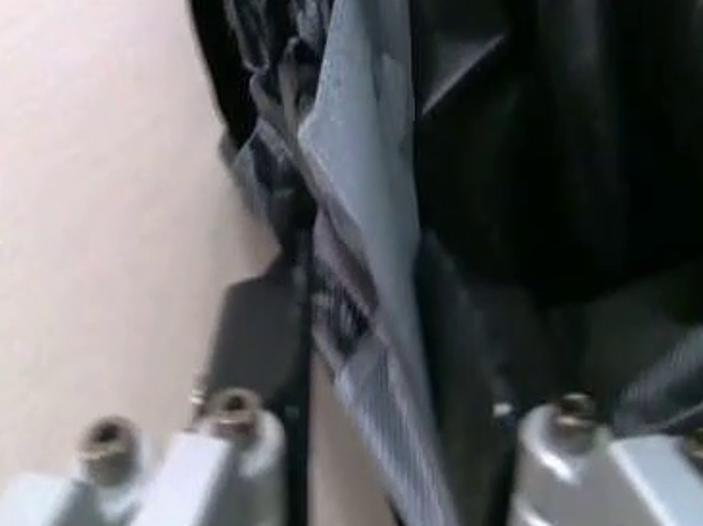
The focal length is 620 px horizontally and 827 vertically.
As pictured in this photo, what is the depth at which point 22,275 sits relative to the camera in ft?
0.717

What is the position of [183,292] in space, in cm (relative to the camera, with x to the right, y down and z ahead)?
(-6.7, 0.9, 24.3)

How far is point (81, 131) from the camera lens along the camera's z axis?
22.9 cm

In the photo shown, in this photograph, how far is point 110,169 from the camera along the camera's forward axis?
0.233m

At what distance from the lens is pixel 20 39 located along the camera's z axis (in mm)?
221

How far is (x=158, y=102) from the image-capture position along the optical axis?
0.242m

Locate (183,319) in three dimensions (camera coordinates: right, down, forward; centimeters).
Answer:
(-6.7, 1.7, 24.3)

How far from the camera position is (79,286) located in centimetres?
22.7

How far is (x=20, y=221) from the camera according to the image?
0.219m

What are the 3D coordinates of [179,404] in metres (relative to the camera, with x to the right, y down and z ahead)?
(-0.068, 0.042, 0.241)

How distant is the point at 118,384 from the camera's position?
0.232 meters

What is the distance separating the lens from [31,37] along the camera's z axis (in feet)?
0.730

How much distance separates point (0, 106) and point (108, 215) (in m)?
0.047
